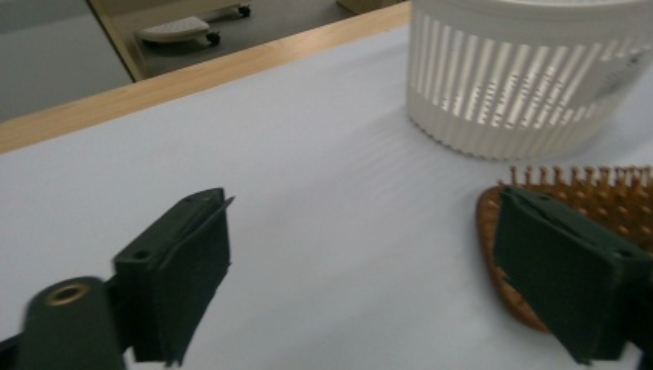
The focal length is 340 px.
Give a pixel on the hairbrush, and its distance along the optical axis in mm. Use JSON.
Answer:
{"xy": [609, 191], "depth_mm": 157}

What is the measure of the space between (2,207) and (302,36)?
329 millimetres

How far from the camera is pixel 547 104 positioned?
0.18m

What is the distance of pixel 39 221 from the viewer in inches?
8.53

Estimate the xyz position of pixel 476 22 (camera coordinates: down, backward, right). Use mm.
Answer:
(-80, -162, 73)

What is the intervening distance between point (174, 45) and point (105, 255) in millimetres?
1828

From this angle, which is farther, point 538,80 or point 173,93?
point 173,93

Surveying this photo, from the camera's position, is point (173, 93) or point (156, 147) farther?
point (173, 93)

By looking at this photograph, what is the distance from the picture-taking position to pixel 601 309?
6.4cm

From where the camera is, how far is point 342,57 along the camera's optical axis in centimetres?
33.0

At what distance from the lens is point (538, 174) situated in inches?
8.35

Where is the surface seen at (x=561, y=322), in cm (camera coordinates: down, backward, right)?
(3.1, -7.4, 5.2)

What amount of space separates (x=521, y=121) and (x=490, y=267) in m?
0.09

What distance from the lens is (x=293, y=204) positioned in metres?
0.21

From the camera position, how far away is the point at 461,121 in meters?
0.21

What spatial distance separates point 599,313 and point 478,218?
11.8cm

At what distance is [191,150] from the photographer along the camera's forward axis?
25.3 cm

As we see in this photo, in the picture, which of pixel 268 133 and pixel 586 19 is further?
pixel 268 133
